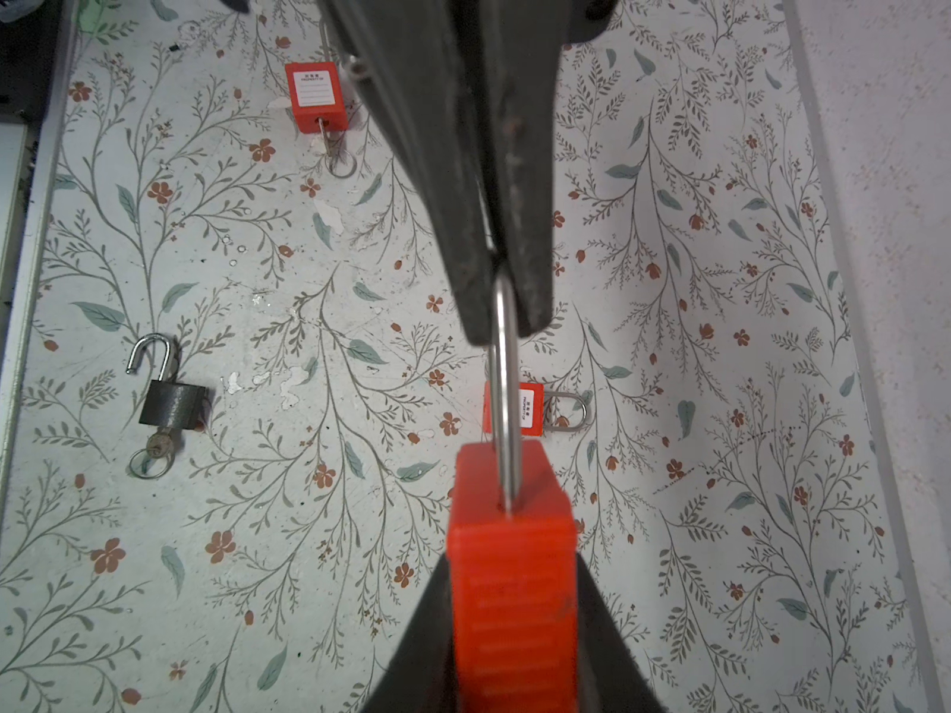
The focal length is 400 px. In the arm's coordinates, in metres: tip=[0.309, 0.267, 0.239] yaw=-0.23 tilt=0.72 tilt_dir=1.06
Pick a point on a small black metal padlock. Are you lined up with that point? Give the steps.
Small black metal padlock: at (175, 402)
Spot straight below the gripper: (509, 573)
Gap right in the image ≈ -0.178 m
Gap up in the image ≈ 0.052 m
Image right, in the arm's axes = (cos(yaw), sin(yaw)) = (cos(-0.23), sin(-0.23)) = (0.974, -0.228)
Image up, in the arm's axes = (-sin(yaw), cos(yaw)) = (0.228, 0.974)
Move = gap right · image right + gap up · image up = -0.178 · (0.974, -0.228) + 0.052 · (0.228, 0.974) = (-0.162, 0.091) m
Target = tip + move = (0.309, 0.267) + (-0.162, 0.091) = (0.147, 0.358) m
Length of the move = √((-0.162)² + 0.091²) = 0.186 m
Lined up (within 0.02 m)? 0.186 ≥ 0.02, so no
